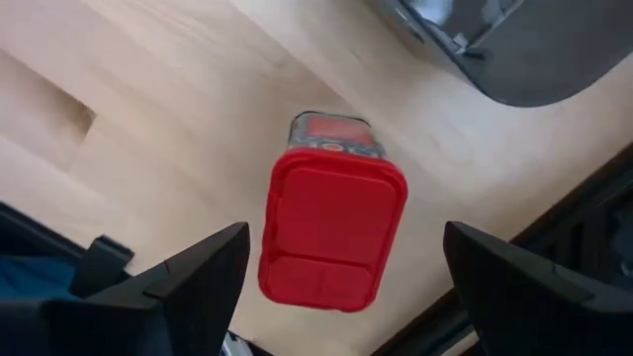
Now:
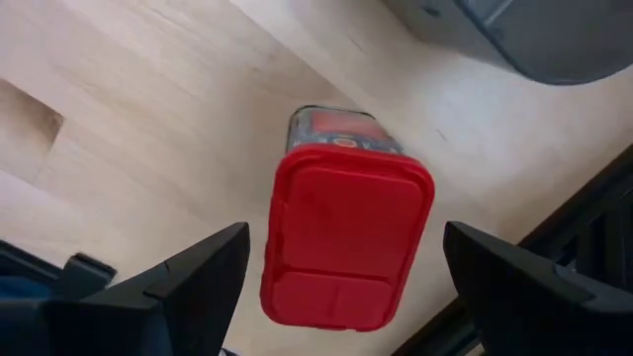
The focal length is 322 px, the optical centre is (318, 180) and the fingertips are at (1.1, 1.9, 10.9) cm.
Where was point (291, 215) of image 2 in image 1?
[284, 207]
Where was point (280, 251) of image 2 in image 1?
[275, 238]
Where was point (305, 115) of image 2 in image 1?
[303, 120]
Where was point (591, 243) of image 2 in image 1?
[569, 247]
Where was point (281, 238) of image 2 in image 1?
[276, 227]
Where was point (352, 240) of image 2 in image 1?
[337, 231]
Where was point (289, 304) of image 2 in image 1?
[282, 284]
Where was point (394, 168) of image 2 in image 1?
[372, 170]
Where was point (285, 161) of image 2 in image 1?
[279, 162]
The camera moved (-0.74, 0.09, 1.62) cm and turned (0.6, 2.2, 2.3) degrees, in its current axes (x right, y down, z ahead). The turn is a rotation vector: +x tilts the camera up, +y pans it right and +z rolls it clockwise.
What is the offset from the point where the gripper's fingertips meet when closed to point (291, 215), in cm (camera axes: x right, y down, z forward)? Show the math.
Match in image 1: (284, 207)
Lens distortion: small
With the camera's turn undone = (284, 207) rotated by (-0.6, -2.2, -2.3) degrees = (273, 212)
Parallax in x = 273 − 291 = -18 px
Pixels from centre = 273 − 318 = -45 px
Depth = (focal length × move right − pixels from centre × move ahead) / parallax = (322 × (-0.74) − (-45) × 1.62) / (-18) = (-238.28 − (-72.9)) / (-18) = -165.38 / (-18) = 9.2 cm
Right of the camera = (x − centre x) × depth / focal length = (291 − 318) × 9.2 / 322 = -0.8 cm
Down from the camera = (y − centre y) × depth / focal length = (215 − 180) × 9.2 / 322 = 1.0 cm
Offset = (right, down, depth) − fingertips = (-0.8, 1.0, 9.2) − (1.1, 1.9, 10.9) = (-1.9, -0.9, -1.7) cm
Is that point where the fingertips would close? maybe
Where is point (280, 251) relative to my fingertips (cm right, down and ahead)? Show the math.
Match in image 1: (275, 238)
Lens distortion: small
With the camera's turn undone = (275, 238) rotated by (-0.6, -2.2, -2.3) degrees = (265, 244)
Parallax in x = 265 − 280 = -15 px
Pixels from centre = 265 − 318 = -53 px
Depth = (focal length × move right − pixels from centre × move ahead) / parallax = (322 × (-0.74) − (-53) × 1.62) / (-15) = (-238.28 − (-85.86)) / (-15) = -152.42 / (-15) = 10.2 cm
Right of the camera = (x − centre x) × depth / focal length = (280 − 318) × 10.2 / 322 = -1.2 cm
Down from the camera = (y − centre y) × depth / focal length = (251 − 180) × 10.2 / 322 = 2.2 cm
Offset = (right, down, depth) − fingertips = (-1.2, 2.2, 10.2) − (1.1, 1.9, 10.9) = (-2.3, 0.3, -0.7) cm
Is that point where the fingertips would close? maybe
